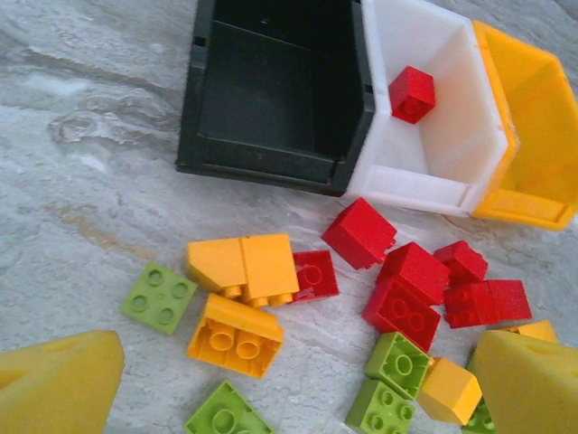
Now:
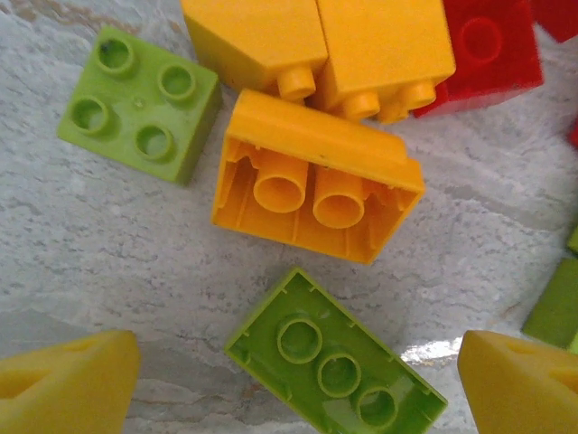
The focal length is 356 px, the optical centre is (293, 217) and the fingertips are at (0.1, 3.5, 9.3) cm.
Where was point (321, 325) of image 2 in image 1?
[235, 413]
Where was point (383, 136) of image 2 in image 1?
[268, 316]
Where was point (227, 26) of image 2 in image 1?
[206, 270]
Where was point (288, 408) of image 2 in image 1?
out of view
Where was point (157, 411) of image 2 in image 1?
out of view
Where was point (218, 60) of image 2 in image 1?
[199, 279]
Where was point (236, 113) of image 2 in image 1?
[207, 306]
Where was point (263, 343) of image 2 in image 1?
[203, 425]
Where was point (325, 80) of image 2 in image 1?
[245, 291]
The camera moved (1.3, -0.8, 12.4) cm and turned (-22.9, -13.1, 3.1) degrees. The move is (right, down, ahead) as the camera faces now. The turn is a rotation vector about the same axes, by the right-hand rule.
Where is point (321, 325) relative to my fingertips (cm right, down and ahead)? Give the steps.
In image 1: (235, 413)
Lens distortion: small
With the camera's turn undone = (235, 413) rotated by (22.9, 13.1, -3.1) degrees = (326, 253)
Parallax in y = 253 - 325 = -72 px
Pixels from centre = 253 - 217 = 36 px
Depth = (focal length * move down - pixels from centre * move ahead) / parallax = (356 * (-0.8) - 36 * 12.4) / (-72) = (-284.8 - 446.4) / (-72) = -731.2 / (-72) = 10.2 cm
Right of the camera = (x - centre x) * depth / focal length = (321 - 293) * 10.2 / 356 = 0.8 cm
Down from the camera = (y - centre y) * depth / focal length = (325 - 217) * 10.2 / 356 = 3.1 cm
From the fingertips = (right, down, depth) - fingertips = (0.8, 3.1, 10.2) - (0.1, 3.5, 9.3) = (0.7, -0.4, 0.9) cm
If I closed now, would that point be between the fingertips? maybe
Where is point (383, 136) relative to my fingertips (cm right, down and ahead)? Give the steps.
In image 1: (268, 316)
Lens distortion: small
With the camera's turn undone = (268, 316) rotated by (22.9, 13.1, -3.1) degrees = (352, 170)
Parallax in y = 170 - 136 = 34 px
Pixels from centre = 170 - 217 = -47 px
Depth = (focal length * move down - pixels from centre * move ahead) / parallax = (356 * (-0.8) - (-47) * 12.4) / 34 = (-284.8 - (-582.8)) / 34 = 298 / 34 = 8.8 cm
Right of the camera = (x - centre x) * depth / focal length = (383 - 293) * 8.8 / 356 = 2.2 cm
Down from the camera = (y - centre y) * depth / focal length = (136 - 217) * 8.8 / 356 = -2.0 cm
From the fingertips = (right, down, depth) - fingertips = (2.2, -2.0, 8.8) - (0.1, 3.5, 9.3) = (2.1, -5.5, -0.5) cm
If I closed now, would that point be between the fingertips? no
